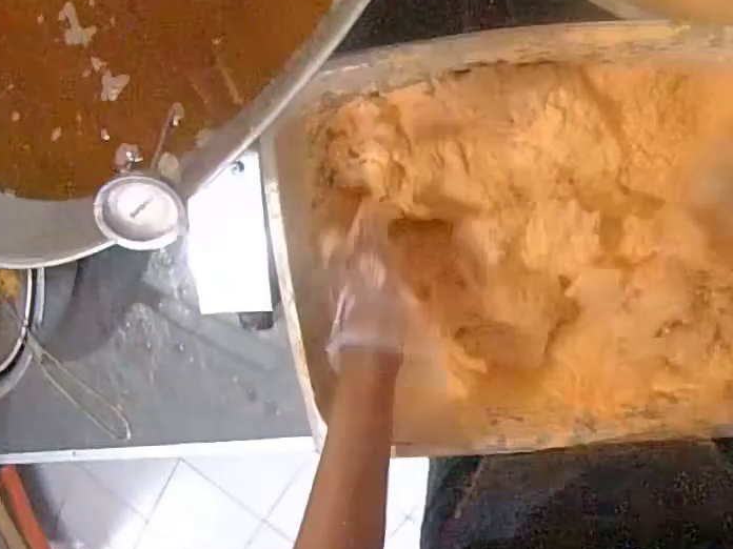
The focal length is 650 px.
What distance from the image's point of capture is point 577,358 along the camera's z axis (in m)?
0.560

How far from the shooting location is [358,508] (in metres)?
0.426

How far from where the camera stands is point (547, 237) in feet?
1.714

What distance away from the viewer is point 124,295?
0.751 meters

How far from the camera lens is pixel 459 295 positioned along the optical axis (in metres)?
0.549

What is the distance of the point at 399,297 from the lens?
1.563 ft

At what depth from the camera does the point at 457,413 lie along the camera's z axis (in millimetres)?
565
